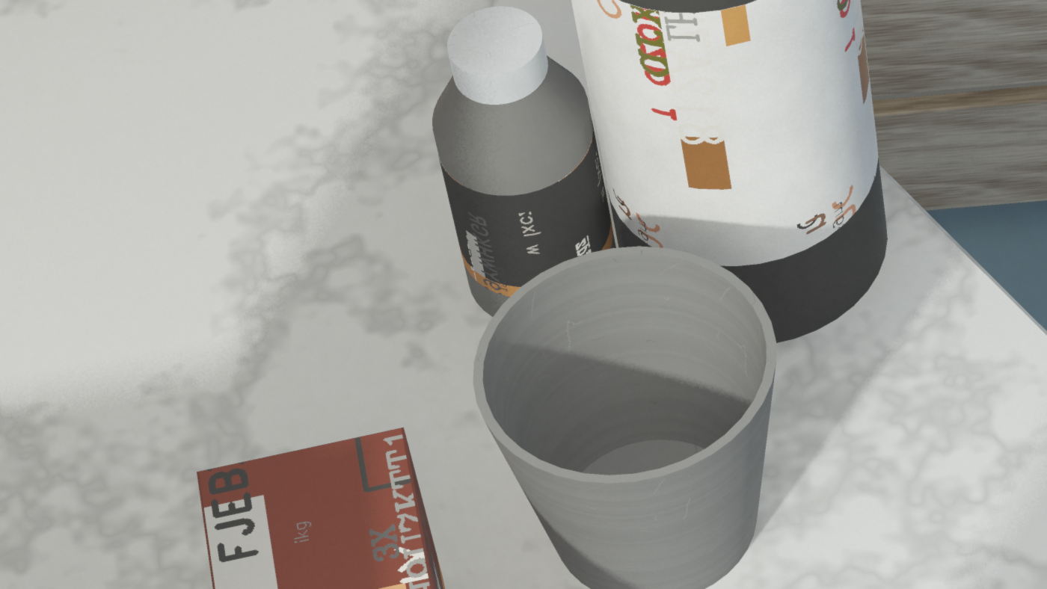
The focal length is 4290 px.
Operator: Camera distance of the spot at (783, 193) (m)? Reply in plain English.
Robot: Its depth is about 1.33 metres.
Operator: How far do you reckon the bottle at (517, 156) is from the spot at (171, 244) (m)? Reply in plain English.
Robot: 0.16 metres or so.
Operator: Is the cup at (633, 404) more than 2 metres from where the picture was taken?
Robot: no
Operator: I want to know how far the bottle at (517, 156) is from the camera. Give it in m. Reply in plain English.
Robot: 1.34 metres, roughly.
Operator: What's the camera's distance to the spot at (793, 445) (m)? Reply in plain English.
Robot: Roughly 1.36 metres from the viewpoint.
